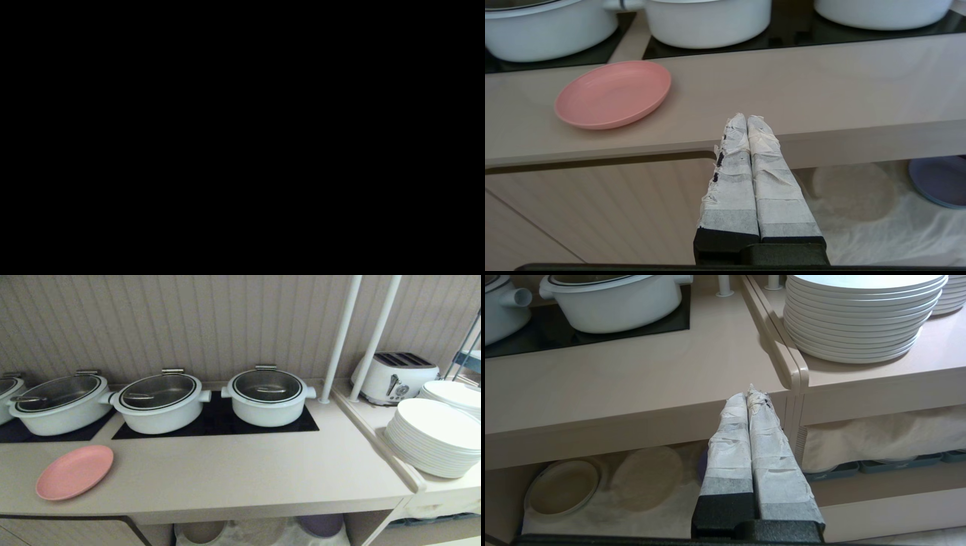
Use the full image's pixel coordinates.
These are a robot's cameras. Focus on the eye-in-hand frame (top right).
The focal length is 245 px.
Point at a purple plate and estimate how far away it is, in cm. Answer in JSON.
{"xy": [938, 181], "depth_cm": 72.6}
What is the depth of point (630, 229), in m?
0.533
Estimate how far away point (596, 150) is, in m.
0.367
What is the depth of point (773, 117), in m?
0.389
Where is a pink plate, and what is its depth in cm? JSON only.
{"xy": [613, 93], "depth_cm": 45.8}
